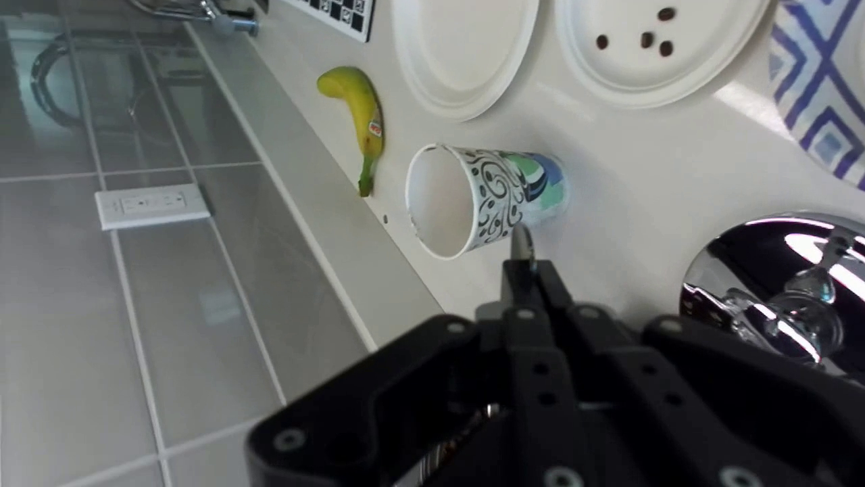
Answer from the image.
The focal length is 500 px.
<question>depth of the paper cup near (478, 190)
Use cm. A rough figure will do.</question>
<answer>34 centimetres.</answer>
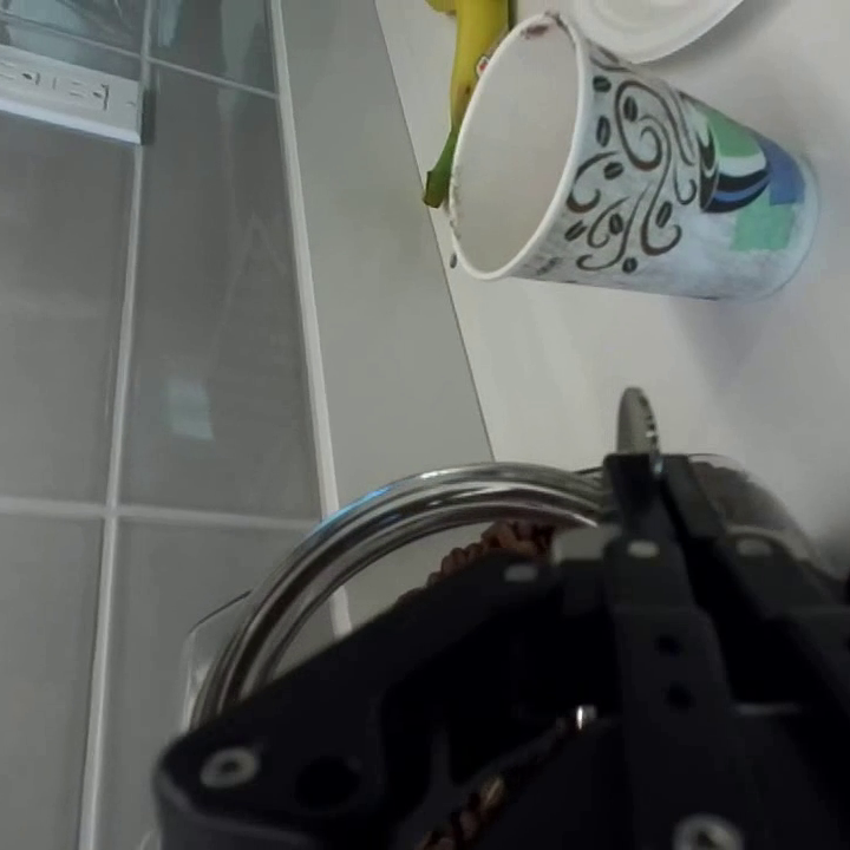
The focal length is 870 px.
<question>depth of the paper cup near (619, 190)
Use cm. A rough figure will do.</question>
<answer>27 centimetres.</answer>
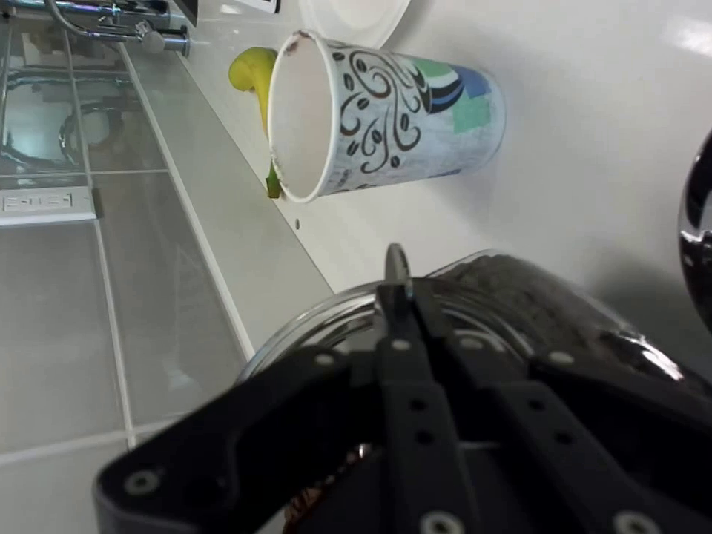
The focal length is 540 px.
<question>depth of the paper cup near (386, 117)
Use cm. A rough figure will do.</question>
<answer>26 centimetres.</answer>
